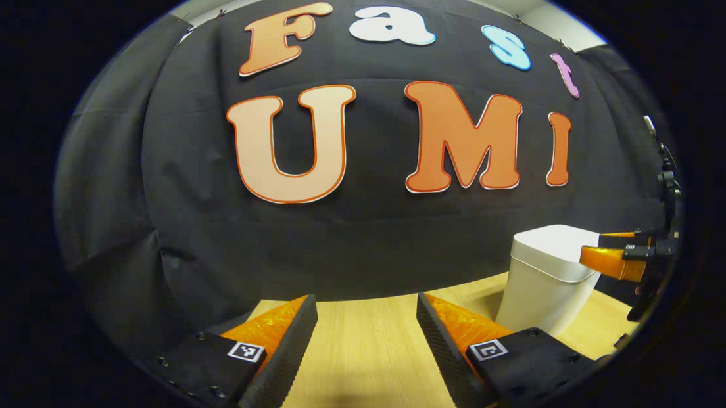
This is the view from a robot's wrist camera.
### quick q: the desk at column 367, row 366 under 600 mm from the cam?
Yes.

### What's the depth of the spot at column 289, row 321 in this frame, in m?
0.095

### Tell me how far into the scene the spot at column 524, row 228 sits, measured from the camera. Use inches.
17.1

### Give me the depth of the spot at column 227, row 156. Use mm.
358

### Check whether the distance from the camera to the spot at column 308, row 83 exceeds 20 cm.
Yes.

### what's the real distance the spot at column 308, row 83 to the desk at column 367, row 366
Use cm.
59.3

